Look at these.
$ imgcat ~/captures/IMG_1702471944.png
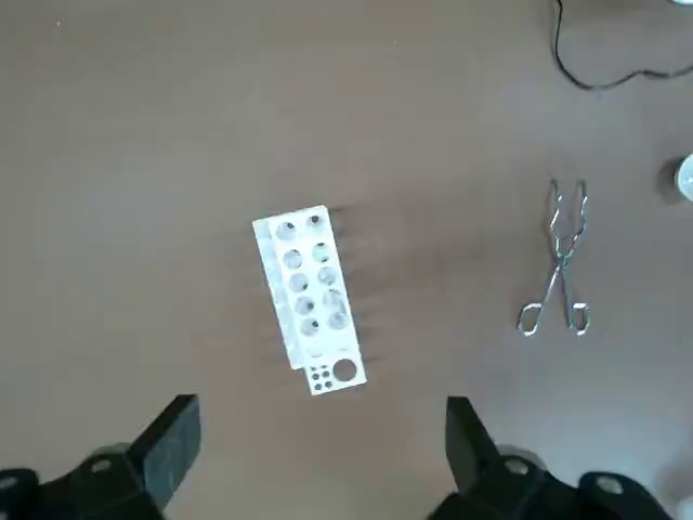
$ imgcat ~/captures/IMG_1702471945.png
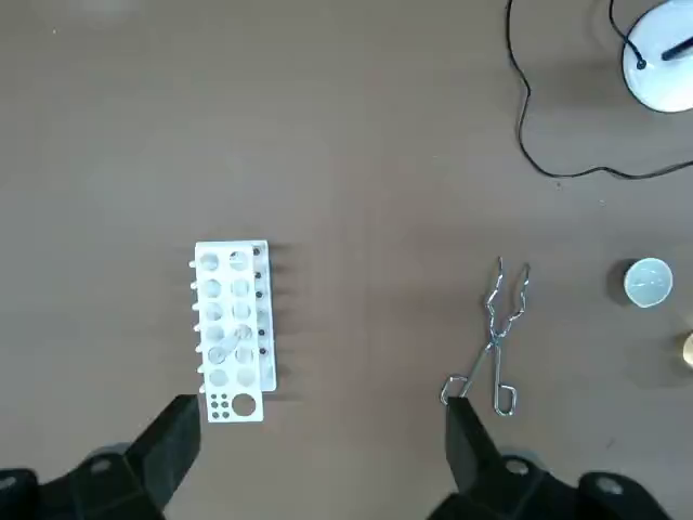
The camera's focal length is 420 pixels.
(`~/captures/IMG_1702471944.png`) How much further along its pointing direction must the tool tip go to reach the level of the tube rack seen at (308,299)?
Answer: 33.9cm.
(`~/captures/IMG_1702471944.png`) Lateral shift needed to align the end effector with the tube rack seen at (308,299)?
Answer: 4.5cm to the left.
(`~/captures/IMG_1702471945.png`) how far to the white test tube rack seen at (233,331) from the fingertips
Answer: 37.9cm.
